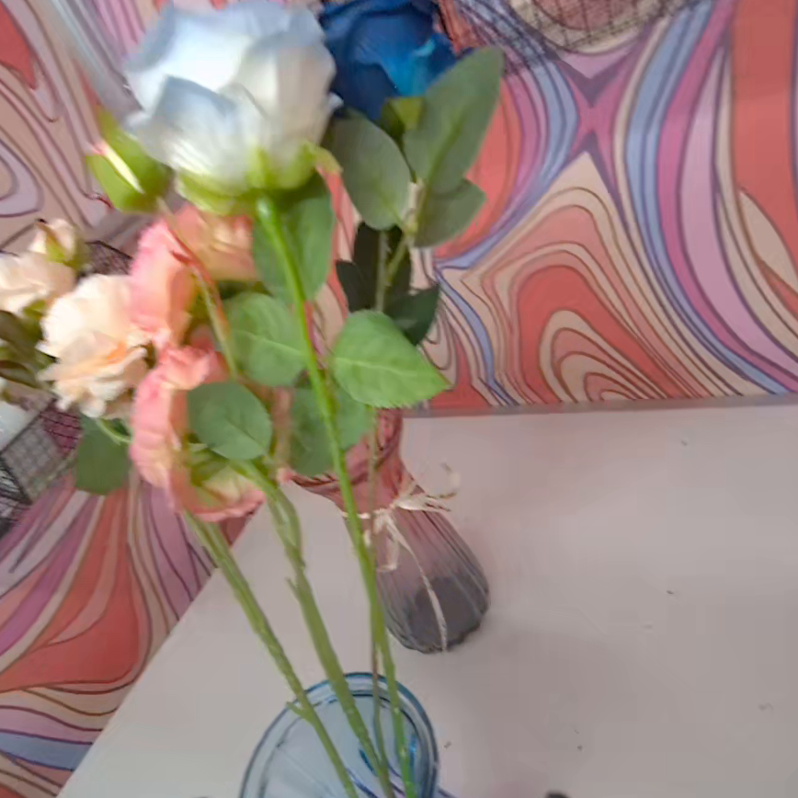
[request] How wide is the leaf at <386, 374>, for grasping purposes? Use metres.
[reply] Just about 0.041 metres.
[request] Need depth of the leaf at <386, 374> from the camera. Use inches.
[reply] I'd estimate 9.4 inches.
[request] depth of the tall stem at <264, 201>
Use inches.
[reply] 9.3 inches or so.
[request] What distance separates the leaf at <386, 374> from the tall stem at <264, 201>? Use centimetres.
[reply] The distance is about 7.7 centimetres.
